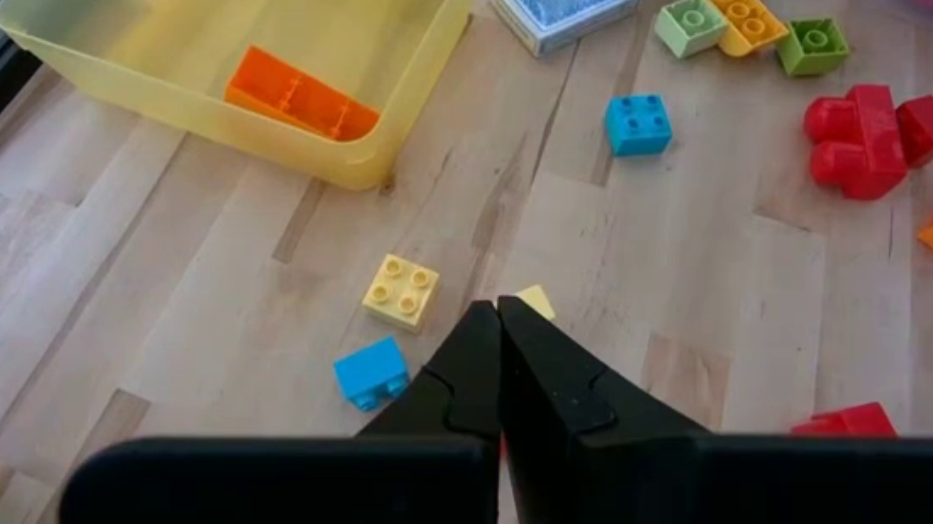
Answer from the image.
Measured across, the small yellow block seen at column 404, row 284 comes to 3.2 cm.
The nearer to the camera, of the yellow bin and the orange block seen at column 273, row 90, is the orange block.
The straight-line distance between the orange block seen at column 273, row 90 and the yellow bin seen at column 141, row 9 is 18.6 cm.
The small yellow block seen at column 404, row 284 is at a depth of 29.6 cm.
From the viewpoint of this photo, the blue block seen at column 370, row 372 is 26.4 cm away.
